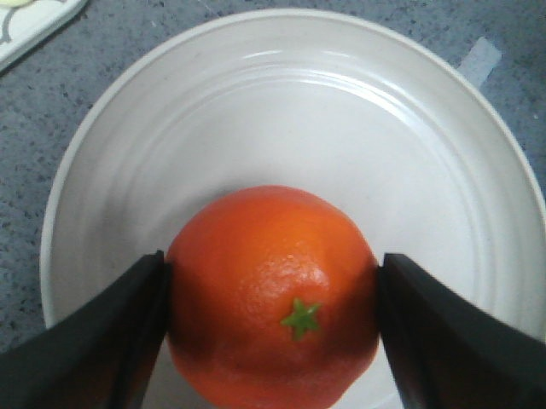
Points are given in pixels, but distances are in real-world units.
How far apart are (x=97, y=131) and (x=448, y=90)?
150mm

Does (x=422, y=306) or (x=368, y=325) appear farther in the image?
(x=368, y=325)

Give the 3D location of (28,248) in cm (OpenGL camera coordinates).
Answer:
(-9.4, -2.4, -16.2)

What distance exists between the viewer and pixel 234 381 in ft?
0.33

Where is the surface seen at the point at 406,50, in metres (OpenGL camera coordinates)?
(0.059, 0.060, -0.188)

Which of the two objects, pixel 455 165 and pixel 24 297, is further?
pixel 455 165

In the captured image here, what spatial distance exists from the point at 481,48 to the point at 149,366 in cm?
22.4

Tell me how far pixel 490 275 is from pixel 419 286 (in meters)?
0.12

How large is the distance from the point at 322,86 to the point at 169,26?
0.08 m

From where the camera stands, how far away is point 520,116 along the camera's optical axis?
222 mm

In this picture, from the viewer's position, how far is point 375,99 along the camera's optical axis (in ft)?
0.65

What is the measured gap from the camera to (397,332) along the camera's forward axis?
10.2cm

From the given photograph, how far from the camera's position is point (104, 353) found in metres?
0.08

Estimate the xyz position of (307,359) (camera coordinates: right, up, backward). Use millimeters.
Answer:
(8, -41, -100)

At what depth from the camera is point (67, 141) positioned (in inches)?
6.88

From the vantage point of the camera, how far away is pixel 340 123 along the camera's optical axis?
0.648ft

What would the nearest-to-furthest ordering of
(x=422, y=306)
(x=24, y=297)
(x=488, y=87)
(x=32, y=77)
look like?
(x=422, y=306) → (x=24, y=297) → (x=32, y=77) → (x=488, y=87)

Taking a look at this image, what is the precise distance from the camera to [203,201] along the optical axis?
178mm

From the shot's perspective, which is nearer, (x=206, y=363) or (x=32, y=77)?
(x=206, y=363)

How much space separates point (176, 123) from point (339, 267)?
10.7 cm

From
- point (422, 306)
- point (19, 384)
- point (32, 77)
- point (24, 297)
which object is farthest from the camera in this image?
point (32, 77)

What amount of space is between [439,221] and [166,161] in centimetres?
12.7

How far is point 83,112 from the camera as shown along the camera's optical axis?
179 mm
